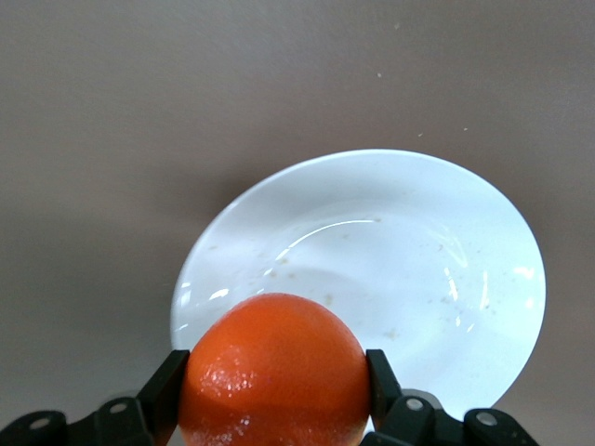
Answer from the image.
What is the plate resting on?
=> The plate is on a plain brownish-grey surface.
Has the spot at x=416, y=349 got more than 10 cm of space between it and the camera? Write 1 for yes and 0 for no.
=> 1
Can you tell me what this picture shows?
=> A black gripper holds a round orange fruit over a white plate on a plain brownish-grey surface.
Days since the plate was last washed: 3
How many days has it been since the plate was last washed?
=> 3 days
Could you check if the orange at pixel x=273, y=358 is closer to the camera than 20 cm? Write 1 for yes and 0 for no.
=> 1
